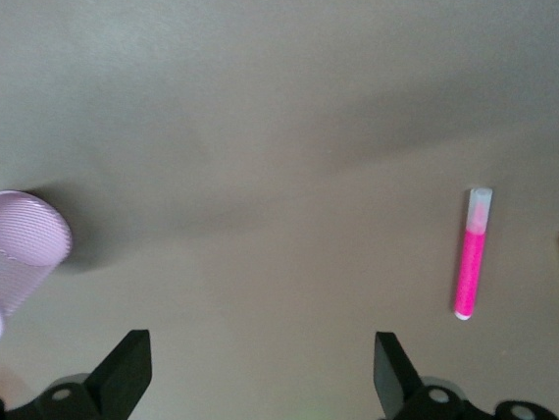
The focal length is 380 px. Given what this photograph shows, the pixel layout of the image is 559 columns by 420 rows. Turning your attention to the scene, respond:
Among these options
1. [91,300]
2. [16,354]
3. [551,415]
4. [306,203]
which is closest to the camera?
[551,415]

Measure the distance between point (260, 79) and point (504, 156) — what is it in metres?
0.193

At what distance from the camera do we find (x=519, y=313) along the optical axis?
359mm

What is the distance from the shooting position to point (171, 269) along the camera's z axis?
36.5cm

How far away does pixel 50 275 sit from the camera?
0.381 meters

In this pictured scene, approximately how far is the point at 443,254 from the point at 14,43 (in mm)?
375

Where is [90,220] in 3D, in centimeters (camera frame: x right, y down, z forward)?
(-17.0, 0.9, 34.3)

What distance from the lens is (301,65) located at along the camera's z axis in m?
0.264

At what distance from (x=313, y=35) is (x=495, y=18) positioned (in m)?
0.117

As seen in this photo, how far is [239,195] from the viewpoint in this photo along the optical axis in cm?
31.9

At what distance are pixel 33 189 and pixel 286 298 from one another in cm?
24.8

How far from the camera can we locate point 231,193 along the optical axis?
1.045ft

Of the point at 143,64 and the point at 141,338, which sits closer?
the point at 141,338

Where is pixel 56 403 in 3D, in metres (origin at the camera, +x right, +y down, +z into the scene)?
(-0.059, 0.052, 0.101)

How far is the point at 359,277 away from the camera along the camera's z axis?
0.351m

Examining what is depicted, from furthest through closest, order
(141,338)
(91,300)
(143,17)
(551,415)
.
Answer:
(91,300)
(143,17)
(141,338)
(551,415)

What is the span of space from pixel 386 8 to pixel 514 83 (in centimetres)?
10.4

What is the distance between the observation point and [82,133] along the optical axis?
0.992 ft

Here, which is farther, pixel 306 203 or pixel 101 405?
pixel 306 203

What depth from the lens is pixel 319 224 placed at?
0.327 m

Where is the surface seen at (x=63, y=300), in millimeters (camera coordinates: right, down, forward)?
(-226, 95, 397)

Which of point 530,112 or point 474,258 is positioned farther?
point 474,258

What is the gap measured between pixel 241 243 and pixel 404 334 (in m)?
0.192
